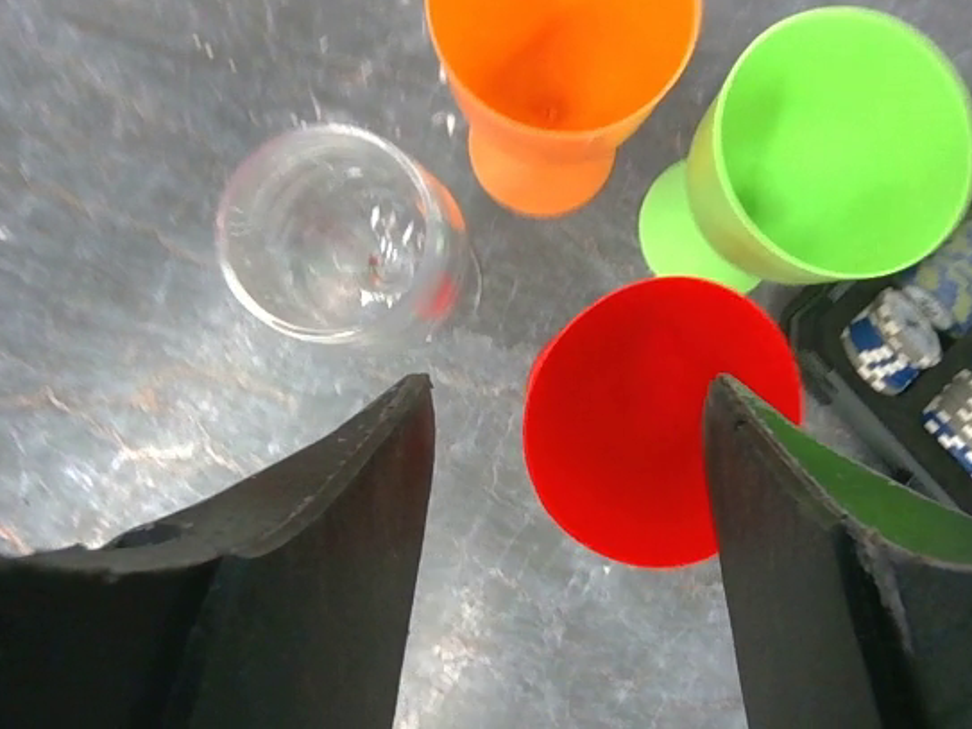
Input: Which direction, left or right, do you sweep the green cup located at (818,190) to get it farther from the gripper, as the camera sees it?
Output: right
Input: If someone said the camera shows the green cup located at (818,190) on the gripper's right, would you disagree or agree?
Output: agree
